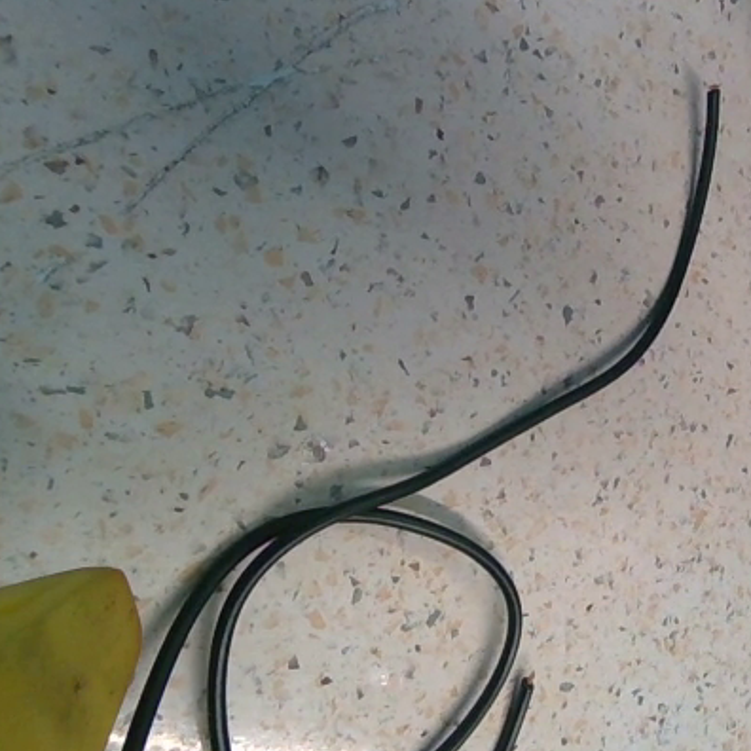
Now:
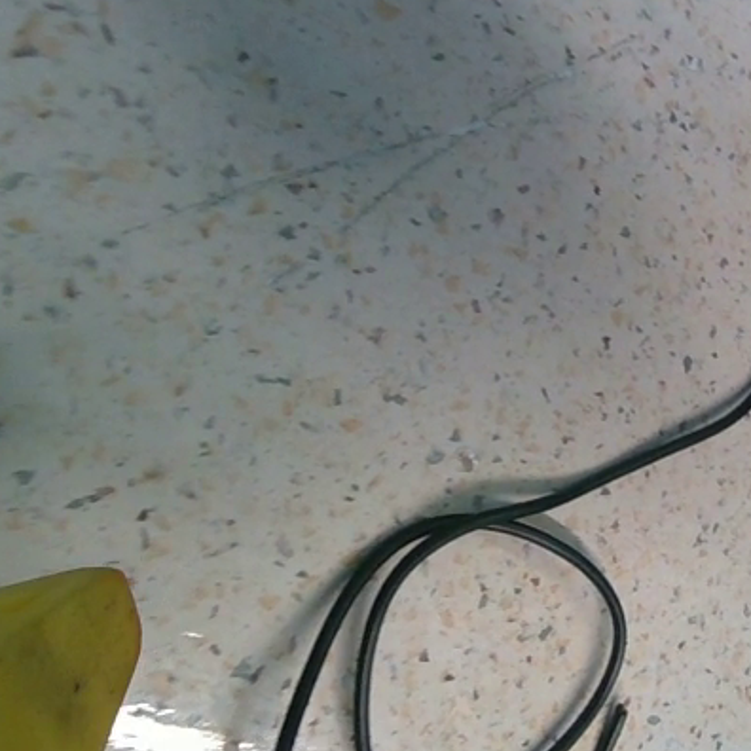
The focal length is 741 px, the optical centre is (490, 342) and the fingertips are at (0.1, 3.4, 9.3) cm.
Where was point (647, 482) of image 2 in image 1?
[533, 446]
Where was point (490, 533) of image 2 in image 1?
[354, 525]
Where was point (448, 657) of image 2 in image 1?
[322, 660]
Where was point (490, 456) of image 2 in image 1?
[345, 441]
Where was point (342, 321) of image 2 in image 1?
[141, 314]
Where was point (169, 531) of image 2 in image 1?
out of view
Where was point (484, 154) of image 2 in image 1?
[297, 106]
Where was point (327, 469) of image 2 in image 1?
[145, 480]
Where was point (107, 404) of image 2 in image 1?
out of view
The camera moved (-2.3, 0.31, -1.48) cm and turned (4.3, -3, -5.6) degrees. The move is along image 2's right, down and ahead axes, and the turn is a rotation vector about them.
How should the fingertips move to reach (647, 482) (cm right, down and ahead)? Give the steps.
Same point in image 1: (533, 446)
Lens distortion: small
With the camera's turn undone = (533, 446) rotated by (-4.3, 3, 5.6) degrees = (560, 510)
Disparity in x = 560 - 647 = -87 px
Pixels from centre = 560 - 490 = 70 px
Depth = (focal length * move right - pixels from centre * move ahead) / disparity = (741 * (-2.3) - 70 * (-1.48)) / (-87) = (-1704.3 - (-103.6)) / (-87) = -1600.7 / (-87) = 18.4 cm
Right of the camera = (x - centre x) * depth / focal length = (647 - 490) * 18.4 / 741 = 3.9 cm
Down from the camera = (y - centre y) * depth / focal length = (482 - 342) * 18.4 / 741 = 3.5 cm
From the fingertips = (right, down, depth) - fingertips = (3.9, 3.5, 18.4) - (0.1, 3.4, 9.3) = (3.8, 0.1, 9.1) cm
Between the fingers? no
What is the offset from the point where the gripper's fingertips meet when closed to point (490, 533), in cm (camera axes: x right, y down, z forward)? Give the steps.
Same point in image 1: (354, 525)
Lens distortion: small
With the camera's turn undone = (354, 525) rotated by (-4.3, 3, 5.6) degrees = (371, 571)
Disparity in x = 371 - 490 = -119 px
Pixels from centre = 371 - 490 = -119 px
Depth = (focal length * move right - pixels from centre * move ahead) / disparity = (741 * (-2.3) - (-119) * (-1.48)) / (-119) = (-1704.3 - 176.12) / (-119) = -1880.42 / (-119) = 15.8 cm
Right of the camera = (x - centre x) * depth / focal length = (490 - 490) * 15.8 / 741 = 0.0 cm
Down from the camera = (y - centre y) * depth / focal length = (533 - 342) * 15.8 / 741 = 4.1 cm
From the fingertips = (right, down, depth) - fingertips = (0.0, 4.1, 15.8) - (0.1, 3.4, 9.3) = (-0.1, 0.7, 6.5) cm
Between the fingers? no
